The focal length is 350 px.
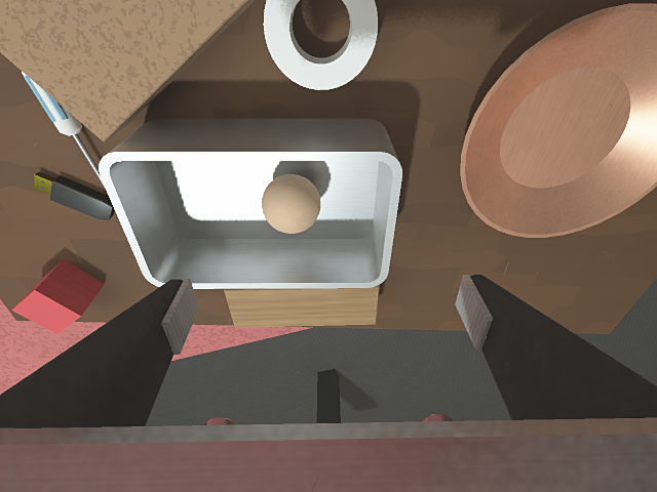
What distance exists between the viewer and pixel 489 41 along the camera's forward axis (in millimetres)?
197

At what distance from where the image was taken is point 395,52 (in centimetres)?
20.0

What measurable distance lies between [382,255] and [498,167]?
0.102m

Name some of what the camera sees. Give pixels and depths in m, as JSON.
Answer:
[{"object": "block", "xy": [302, 306], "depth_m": 0.286}, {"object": "ball", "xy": [291, 203], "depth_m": 0.215}, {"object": "plug", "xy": [75, 196], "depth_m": 0.245}, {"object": "plate", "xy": [568, 128], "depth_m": 0.224}, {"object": "screwdriver", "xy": [62, 119], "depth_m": 0.209}, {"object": "bin", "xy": [224, 201], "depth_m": 0.256}]

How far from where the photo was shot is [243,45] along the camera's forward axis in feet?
0.648

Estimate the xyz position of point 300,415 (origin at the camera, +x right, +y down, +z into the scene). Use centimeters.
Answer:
(-16.9, 101.4, 207.2)

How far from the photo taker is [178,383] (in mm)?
1853

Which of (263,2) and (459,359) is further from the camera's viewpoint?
(459,359)

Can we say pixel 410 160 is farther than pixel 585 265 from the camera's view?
No

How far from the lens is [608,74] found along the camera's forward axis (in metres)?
0.205

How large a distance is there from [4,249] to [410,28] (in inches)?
13.68

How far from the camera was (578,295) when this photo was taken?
1.062 feet

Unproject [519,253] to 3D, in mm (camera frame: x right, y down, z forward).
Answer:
(161, 6, 292)

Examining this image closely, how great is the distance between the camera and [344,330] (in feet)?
5.239

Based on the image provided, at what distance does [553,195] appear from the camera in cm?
25.0

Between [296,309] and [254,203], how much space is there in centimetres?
9.4

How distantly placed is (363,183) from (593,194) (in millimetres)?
162

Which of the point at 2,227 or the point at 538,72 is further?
the point at 2,227
